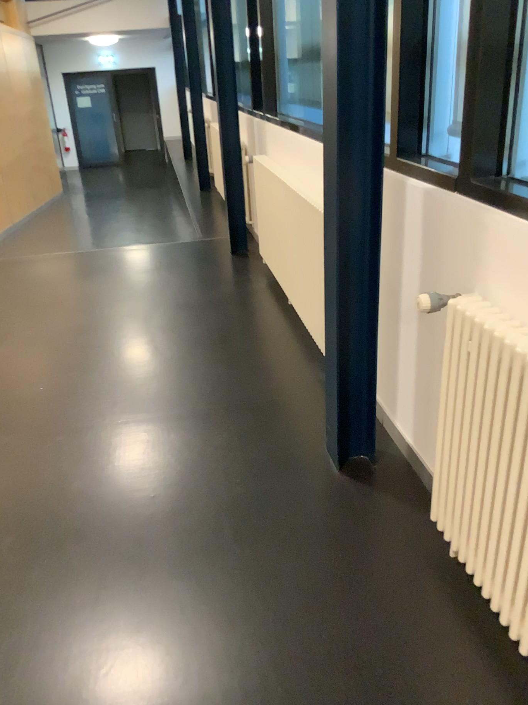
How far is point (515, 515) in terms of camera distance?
1457 millimetres

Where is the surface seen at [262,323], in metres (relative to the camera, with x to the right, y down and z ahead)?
(-0.01, -0.18, 3.78)

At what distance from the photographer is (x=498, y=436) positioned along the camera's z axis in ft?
4.84

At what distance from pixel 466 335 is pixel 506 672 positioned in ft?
2.84

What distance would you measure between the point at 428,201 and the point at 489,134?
305 mm

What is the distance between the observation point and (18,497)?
2.33 m

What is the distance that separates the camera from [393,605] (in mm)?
1776

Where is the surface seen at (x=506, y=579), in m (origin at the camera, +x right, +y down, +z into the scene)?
(0.61, 0.57, 1.54)

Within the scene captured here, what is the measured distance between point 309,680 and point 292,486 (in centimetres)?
82

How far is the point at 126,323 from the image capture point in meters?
3.89

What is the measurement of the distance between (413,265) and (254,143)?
2903 mm

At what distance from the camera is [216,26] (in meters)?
4.65

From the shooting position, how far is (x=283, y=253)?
3.83 meters

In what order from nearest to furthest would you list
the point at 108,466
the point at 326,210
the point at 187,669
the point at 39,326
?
the point at 187,669
the point at 326,210
the point at 108,466
the point at 39,326

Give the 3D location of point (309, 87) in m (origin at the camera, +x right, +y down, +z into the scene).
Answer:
(0.32, -1.88, 4.37)

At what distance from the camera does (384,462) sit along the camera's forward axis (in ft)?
7.86

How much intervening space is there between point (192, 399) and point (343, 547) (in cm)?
119

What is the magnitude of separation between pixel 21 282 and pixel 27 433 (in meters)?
2.38

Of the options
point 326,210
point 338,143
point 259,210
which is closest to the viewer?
point 338,143

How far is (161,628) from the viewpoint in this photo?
1753 millimetres

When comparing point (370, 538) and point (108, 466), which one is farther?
point (108, 466)

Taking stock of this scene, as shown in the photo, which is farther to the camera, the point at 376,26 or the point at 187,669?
the point at 376,26

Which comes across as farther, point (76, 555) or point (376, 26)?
point (76, 555)
